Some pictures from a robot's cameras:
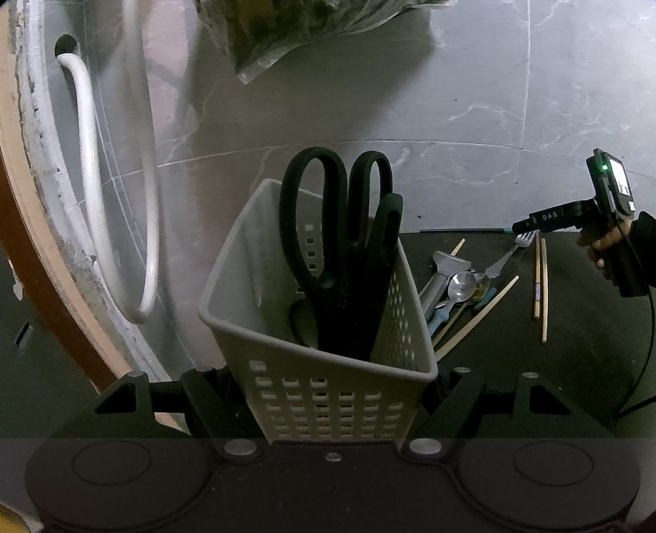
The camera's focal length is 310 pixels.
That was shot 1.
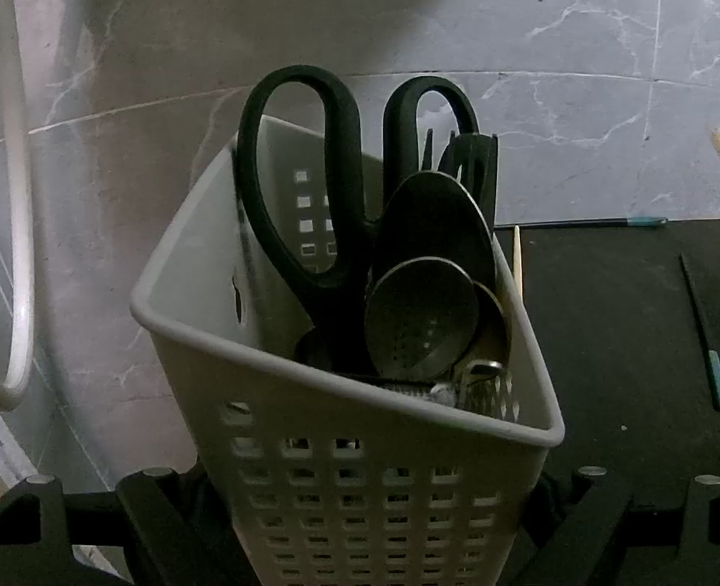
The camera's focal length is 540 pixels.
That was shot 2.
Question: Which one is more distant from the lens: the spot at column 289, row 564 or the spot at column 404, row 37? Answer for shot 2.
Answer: spot at column 404, row 37

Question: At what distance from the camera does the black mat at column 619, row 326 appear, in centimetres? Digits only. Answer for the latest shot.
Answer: 34.0

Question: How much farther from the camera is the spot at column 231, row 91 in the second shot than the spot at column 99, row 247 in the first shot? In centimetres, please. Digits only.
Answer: 14.5

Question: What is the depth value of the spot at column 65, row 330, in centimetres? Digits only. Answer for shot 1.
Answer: 36.7

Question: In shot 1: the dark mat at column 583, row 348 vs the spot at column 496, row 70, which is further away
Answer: spot at column 496, row 70

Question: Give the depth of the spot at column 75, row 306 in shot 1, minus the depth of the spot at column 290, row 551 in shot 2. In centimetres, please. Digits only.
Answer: 22.6

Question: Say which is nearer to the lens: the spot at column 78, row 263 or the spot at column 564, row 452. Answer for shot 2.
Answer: spot at column 564, row 452

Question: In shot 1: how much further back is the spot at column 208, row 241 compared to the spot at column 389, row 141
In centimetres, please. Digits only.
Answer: 7.9

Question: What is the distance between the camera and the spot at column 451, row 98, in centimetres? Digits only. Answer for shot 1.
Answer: 34.0

